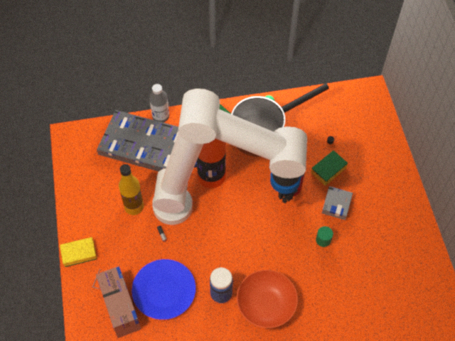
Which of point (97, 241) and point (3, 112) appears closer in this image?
point (97, 241)

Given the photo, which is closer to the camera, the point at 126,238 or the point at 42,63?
the point at 126,238

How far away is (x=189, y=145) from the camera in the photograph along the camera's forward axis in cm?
179.4

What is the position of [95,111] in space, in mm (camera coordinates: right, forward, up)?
(-605, 3270, 269)

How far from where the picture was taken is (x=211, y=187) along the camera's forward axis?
2211mm

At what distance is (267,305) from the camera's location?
202.4cm

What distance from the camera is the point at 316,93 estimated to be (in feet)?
7.420

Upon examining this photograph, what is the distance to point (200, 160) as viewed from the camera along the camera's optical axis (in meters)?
2.095

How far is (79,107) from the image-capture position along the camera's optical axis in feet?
10.767

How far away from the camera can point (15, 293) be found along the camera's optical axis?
9.290 feet

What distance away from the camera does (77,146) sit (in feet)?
7.517

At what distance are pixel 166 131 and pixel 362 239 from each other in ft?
2.300

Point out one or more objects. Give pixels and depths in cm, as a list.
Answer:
- bottle (159, 104): 224.6 cm
- jar (221, 285): 192.7 cm

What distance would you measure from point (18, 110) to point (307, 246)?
1.735 m

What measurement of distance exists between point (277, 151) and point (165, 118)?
0.636 meters

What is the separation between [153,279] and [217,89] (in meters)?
1.460

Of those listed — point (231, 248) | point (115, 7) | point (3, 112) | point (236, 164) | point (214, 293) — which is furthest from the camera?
point (115, 7)

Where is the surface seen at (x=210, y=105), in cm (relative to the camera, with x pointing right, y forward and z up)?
(-4.2, 171.2, 15.6)
